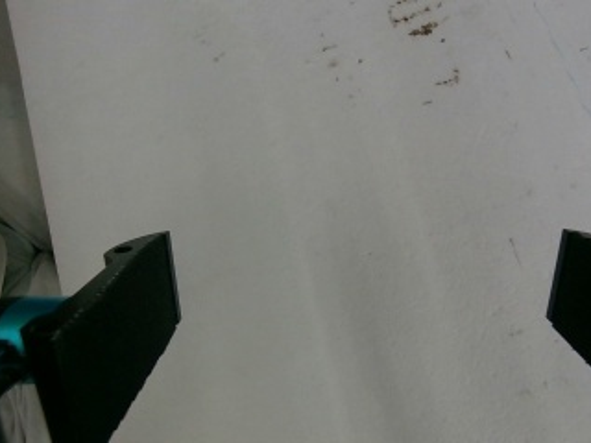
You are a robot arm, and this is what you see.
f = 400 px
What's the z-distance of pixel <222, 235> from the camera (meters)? 0.221 meters
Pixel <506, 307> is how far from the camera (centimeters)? 19.1 centimeters
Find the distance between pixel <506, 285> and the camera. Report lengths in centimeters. 19.3 centimeters
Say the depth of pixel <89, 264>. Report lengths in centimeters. 23.1 centimeters
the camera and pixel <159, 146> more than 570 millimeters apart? No
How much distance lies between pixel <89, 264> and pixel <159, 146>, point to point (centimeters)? 7.7 centimeters
